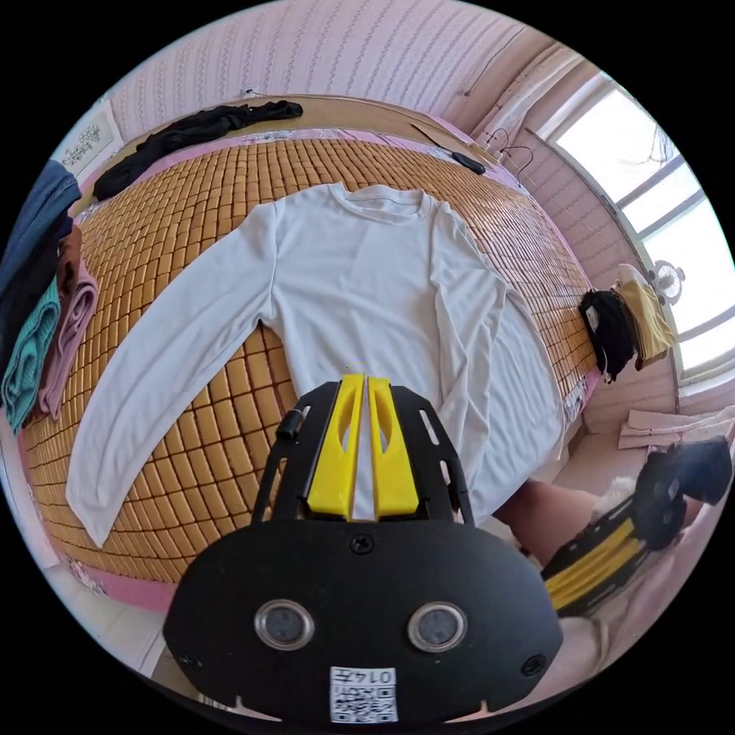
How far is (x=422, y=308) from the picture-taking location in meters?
0.296

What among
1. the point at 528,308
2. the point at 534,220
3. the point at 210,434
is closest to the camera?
the point at 210,434

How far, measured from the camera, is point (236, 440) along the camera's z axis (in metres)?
0.195

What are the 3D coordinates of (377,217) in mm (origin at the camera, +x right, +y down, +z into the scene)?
(10, -276, 320)

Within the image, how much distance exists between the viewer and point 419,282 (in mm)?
311

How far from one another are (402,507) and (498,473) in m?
0.310

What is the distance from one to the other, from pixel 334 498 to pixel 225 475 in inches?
7.82

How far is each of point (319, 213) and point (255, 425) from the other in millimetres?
329

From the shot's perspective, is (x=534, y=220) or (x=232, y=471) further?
(x=534, y=220)

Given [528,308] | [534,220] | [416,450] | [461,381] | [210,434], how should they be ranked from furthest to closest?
[534,220], [528,308], [461,381], [210,434], [416,450]

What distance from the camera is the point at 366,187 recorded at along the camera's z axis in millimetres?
347

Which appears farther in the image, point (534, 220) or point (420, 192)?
point (534, 220)

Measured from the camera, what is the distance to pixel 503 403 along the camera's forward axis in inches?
12.11

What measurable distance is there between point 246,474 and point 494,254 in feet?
2.004

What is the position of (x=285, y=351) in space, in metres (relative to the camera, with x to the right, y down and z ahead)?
(-0.094, -0.027, 0.227)

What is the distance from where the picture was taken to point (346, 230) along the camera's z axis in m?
0.296

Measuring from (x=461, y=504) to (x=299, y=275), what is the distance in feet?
0.942

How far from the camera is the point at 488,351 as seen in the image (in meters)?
0.306

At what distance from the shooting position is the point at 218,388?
0.653 ft

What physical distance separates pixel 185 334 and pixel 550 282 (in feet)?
2.793

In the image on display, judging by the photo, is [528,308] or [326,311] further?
[528,308]

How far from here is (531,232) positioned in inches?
21.73

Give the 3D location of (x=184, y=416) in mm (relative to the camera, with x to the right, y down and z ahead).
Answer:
(-203, 44, 181)
